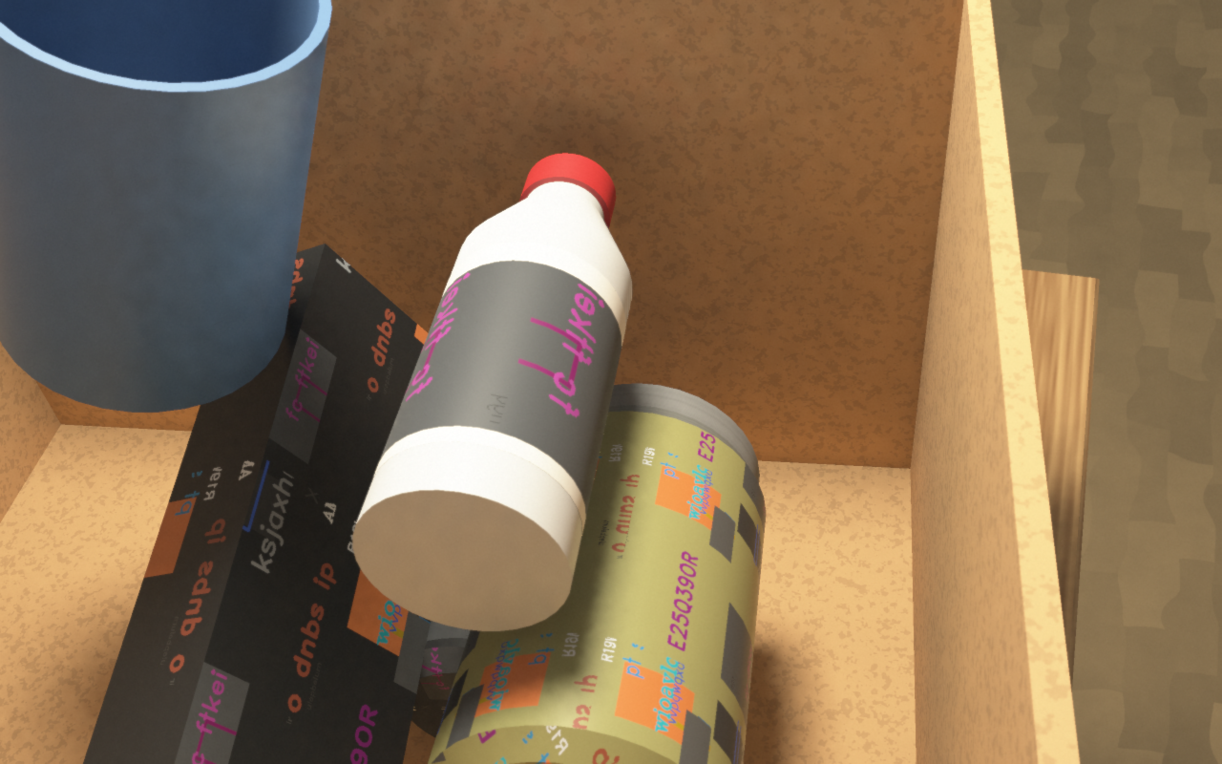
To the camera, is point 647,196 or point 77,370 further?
point 647,196

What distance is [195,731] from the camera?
32.5 centimetres

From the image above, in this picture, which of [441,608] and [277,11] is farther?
[277,11]

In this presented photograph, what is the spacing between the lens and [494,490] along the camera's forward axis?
28.5cm

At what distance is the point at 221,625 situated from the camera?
1.111ft

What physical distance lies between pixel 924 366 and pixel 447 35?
0.209m

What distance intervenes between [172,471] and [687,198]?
0.273m

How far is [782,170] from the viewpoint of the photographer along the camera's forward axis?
42.6 centimetres

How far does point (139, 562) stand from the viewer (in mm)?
525

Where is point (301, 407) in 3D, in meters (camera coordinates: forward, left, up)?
(0.381, 0.094, -0.008)

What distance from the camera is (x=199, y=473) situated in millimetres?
376

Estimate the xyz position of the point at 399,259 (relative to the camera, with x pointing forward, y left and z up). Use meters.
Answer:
(0.482, 0.081, 0.047)

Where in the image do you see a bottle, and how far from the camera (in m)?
[505,413], 0.302 m

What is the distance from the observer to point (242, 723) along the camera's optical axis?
0.339 metres

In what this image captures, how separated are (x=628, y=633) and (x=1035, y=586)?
0.414 ft

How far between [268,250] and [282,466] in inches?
2.70

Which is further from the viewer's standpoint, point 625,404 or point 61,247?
point 625,404

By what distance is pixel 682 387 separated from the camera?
50.8 cm
